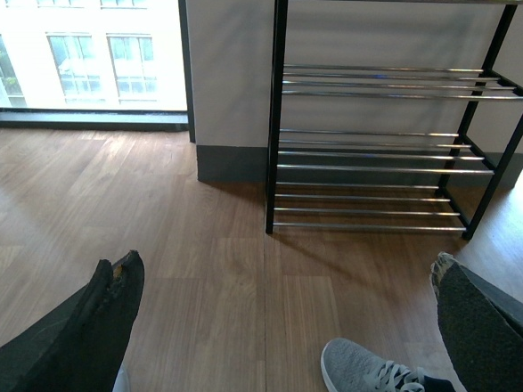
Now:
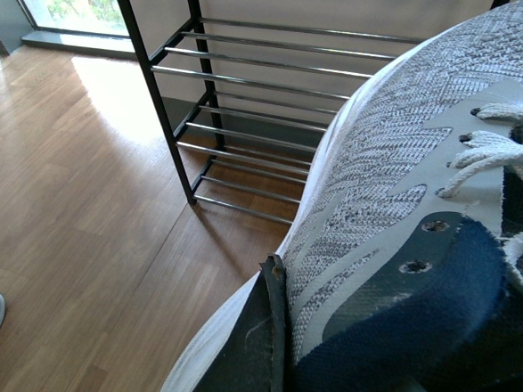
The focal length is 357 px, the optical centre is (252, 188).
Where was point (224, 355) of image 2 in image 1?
on the gripper
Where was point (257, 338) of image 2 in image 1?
on the gripper
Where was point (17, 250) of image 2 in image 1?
out of view
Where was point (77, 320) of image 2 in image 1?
out of view
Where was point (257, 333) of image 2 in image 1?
on the gripper
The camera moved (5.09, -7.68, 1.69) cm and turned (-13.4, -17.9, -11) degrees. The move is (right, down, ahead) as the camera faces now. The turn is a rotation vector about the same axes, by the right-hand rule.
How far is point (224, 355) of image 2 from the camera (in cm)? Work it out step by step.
In image 1: it moves with the camera, so can't triangulate
Depth ≈ 6.2 cm
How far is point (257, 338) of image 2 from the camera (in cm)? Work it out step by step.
In image 1: it moves with the camera, so can't triangulate
Depth ≈ 6.6 cm
